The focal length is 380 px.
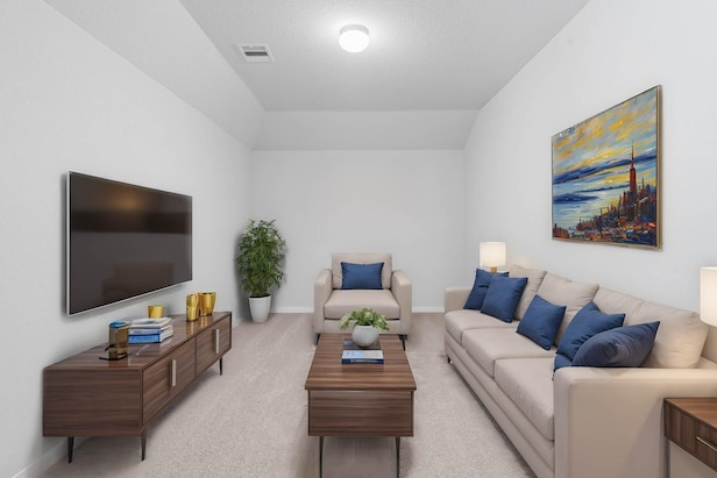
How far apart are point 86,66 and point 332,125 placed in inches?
135

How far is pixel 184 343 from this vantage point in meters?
2.68

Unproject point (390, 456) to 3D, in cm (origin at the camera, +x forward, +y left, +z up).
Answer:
(219, -18, -125)

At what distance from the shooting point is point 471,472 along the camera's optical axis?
6.72 feet

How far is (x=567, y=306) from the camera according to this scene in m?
2.69

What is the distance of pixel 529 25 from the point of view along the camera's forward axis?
3.07 metres

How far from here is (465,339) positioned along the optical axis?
3.06 meters

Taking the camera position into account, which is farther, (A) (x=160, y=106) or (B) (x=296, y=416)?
(A) (x=160, y=106)

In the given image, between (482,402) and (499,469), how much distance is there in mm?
738

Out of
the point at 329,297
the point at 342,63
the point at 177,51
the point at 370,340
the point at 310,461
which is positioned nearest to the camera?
the point at 310,461

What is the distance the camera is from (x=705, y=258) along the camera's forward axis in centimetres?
191

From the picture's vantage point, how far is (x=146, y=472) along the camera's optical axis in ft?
6.85

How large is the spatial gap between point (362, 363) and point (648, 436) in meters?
1.43

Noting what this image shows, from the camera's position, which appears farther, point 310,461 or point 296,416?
point 296,416

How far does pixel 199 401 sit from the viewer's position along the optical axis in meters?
2.94

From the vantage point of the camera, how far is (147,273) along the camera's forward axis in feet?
9.85

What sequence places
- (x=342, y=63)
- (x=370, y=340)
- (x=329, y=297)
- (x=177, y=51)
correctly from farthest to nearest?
(x=329, y=297)
(x=342, y=63)
(x=177, y=51)
(x=370, y=340)

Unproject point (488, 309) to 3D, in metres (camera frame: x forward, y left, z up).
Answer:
(3.48, -1.19, -0.65)

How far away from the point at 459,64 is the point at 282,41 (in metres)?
1.74

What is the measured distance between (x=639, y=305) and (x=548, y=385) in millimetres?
690

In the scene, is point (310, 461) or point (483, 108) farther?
point (483, 108)

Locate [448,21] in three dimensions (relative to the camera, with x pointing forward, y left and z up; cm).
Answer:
(301, -71, 172)

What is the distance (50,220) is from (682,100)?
3.52 meters
